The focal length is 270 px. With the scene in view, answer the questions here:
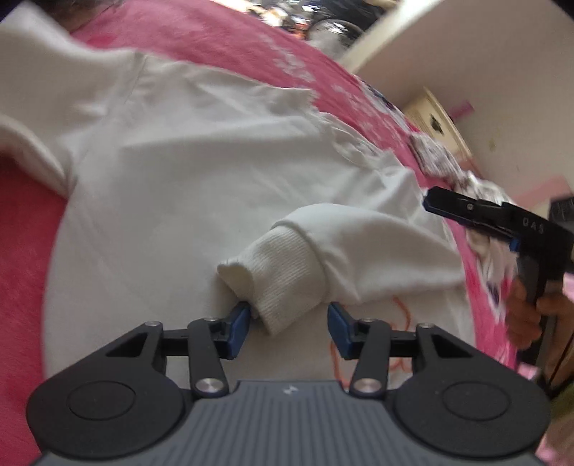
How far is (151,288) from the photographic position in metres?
0.14

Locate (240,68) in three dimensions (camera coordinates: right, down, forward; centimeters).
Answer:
(-6.0, -22.3, 28.4)

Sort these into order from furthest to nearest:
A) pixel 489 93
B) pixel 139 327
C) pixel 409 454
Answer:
pixel 489 93 → pixel 139 327 → pixel 409 454

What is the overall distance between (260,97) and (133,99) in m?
0.15

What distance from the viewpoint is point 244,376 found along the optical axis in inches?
5.81

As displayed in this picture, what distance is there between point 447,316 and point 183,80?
0.43 meters

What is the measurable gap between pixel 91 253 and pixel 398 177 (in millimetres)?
379

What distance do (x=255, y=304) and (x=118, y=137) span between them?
14.9 cm

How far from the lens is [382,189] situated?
0.34 m

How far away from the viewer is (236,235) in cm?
18.5

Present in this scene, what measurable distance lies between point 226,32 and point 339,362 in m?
0.45

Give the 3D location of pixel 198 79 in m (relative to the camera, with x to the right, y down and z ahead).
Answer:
(-0.092, -0.170, 0.227)

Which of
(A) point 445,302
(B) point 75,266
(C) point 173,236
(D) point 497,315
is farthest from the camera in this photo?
(D) point 497,315

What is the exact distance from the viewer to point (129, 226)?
0.14 metres

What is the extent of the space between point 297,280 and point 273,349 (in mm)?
50

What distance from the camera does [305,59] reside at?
15.89 inches

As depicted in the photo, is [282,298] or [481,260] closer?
[282,298]

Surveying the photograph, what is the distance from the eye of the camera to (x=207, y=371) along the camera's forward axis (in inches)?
2.65

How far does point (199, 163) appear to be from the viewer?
18.7 cm

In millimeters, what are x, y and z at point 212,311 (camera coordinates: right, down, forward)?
(-45, 39, 154)

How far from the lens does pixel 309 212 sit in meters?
0.18

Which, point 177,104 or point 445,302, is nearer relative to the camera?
point 177,104

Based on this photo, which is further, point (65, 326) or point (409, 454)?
point (65, 326)
